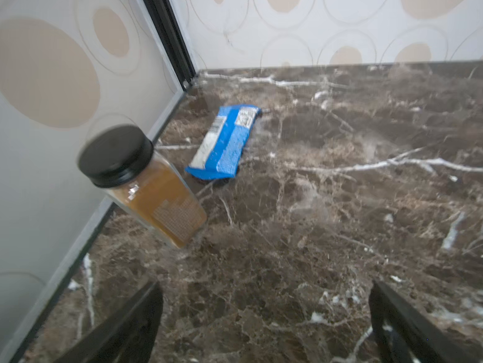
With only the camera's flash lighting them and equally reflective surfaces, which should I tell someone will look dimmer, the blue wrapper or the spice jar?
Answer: The blue wrapper
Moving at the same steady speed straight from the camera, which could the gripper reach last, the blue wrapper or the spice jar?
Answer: The blue wrapper
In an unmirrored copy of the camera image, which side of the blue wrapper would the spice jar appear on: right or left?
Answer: Left
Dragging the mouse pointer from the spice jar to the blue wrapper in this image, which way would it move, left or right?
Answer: Right
